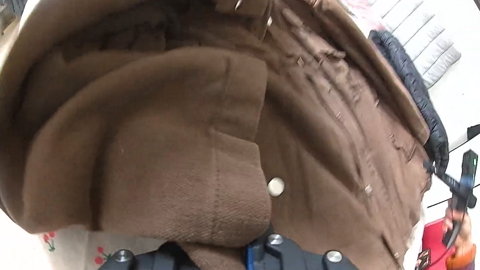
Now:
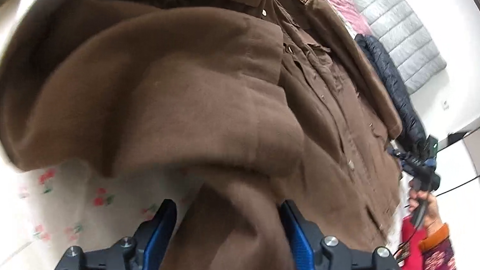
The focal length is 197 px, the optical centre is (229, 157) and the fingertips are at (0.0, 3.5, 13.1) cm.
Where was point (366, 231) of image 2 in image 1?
[379, 263]
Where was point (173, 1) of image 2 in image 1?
[163, 22]
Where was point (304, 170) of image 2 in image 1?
[312, 207]
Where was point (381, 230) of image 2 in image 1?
[397, 258]
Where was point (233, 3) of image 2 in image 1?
[233, 17]
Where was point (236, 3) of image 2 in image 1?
[237, 16]
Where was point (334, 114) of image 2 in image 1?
[352, 132]
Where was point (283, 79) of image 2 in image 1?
[290, 103]
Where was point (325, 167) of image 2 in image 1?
[336, 201]
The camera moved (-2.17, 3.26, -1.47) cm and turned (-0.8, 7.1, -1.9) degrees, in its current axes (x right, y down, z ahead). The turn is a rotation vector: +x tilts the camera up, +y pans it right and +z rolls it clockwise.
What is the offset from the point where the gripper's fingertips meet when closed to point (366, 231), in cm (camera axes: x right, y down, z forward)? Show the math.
In image 1: (379, 263)
Lens distortion: too large to triangulate
Depth by eye ~ 19.4 cm
Right of the camera ~ 17.5 cm
Down from the camera ~ 9.5 cm
From the fingertips = (right, down, depth) - fingertips = (17.5, 9.5, 19.4) - (0.0, 3.5, 13.1) = (17.5, 6.0, 6.3) cm
Is that point where the fingertips would close? no
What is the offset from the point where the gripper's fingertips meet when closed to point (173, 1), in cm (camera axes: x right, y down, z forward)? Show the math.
In image 1: (163, 22)
Lens distortion: large, but it mostly cancels out here
With the camera's turn undone = (163, 22) rotated by (0.8, -7.1, 1.9) degrees = (139, 8)
Disparity in x = 139 - 173 = -34 px
Pixels from centre = 139 - 229 = -90 px
Depth = (focal length * move right - pixels from centre * move ahead) / disparity = (197 * (-2.17) - (-90) * (-1.47)) / (-34) = (-427.49 - 132.3) / (-34) = -559.79 / (-34) = 16.5 cm
Right of the camera ~ -6.4 cm
Down from the camera ~ -17.8 cm
From the fingertips = (right, down, depth) - fingertips = (-6.4, -17.8, 16.5) - (0.0, 3.5, 13.1) = (-6.4, -21.3, 3.4) cm
Is that point where the fingertips would close? no
